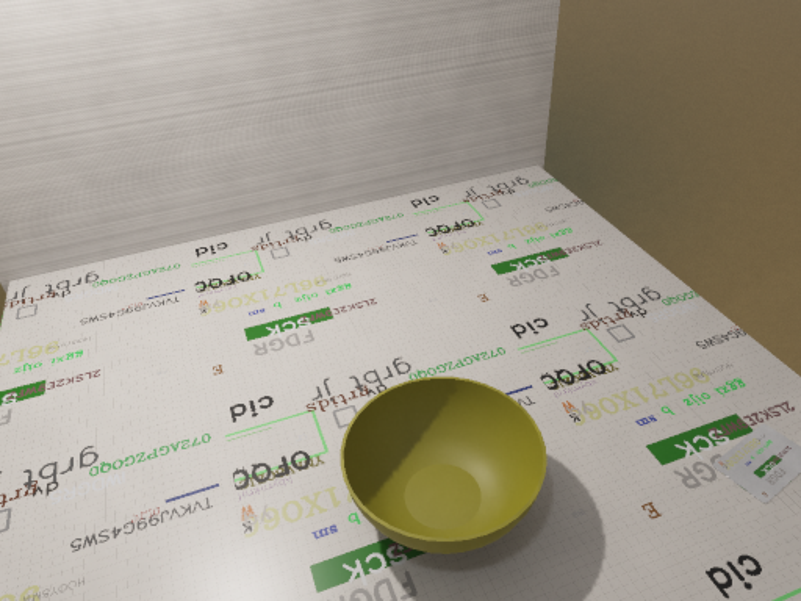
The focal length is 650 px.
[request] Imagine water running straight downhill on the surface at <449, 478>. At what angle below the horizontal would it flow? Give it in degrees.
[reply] 0
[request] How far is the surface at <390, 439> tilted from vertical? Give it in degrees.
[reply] 37
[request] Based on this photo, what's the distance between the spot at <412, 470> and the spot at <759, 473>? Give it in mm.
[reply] 324
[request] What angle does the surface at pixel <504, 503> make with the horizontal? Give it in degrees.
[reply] 42
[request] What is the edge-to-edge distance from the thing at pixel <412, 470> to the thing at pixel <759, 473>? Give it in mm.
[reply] 181
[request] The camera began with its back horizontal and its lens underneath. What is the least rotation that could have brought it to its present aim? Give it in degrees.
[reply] 52
